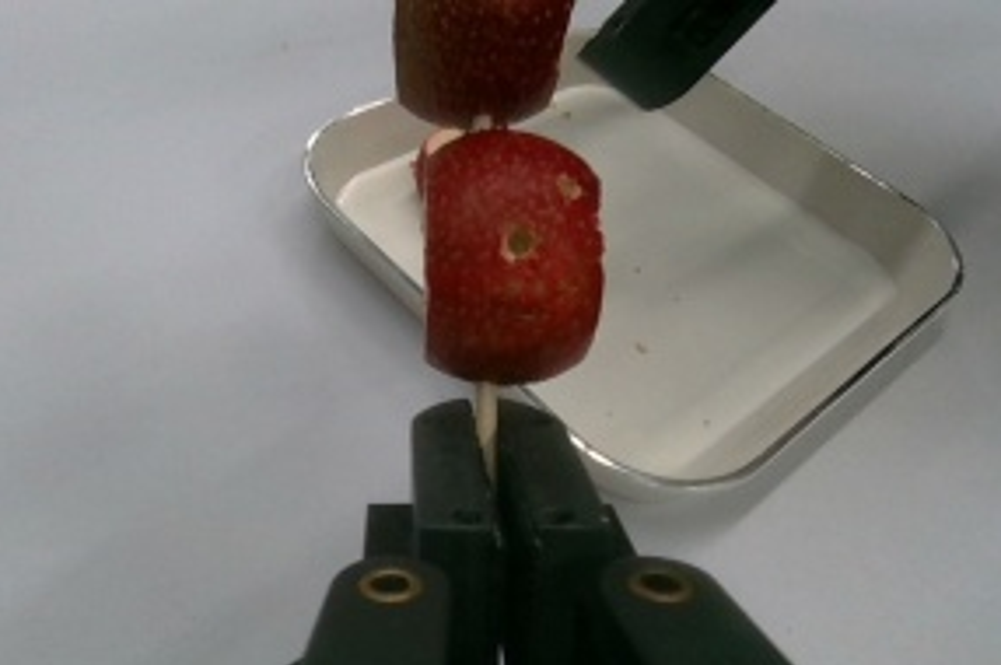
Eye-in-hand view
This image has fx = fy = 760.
the red fruit near (512, 236) grasp width (millimetres) = 20
the red fruit near (512, 236) length estimate (millimetres) = 29
closest to lens, the red fruit near (512, 236) or the small metal tray = red fruit
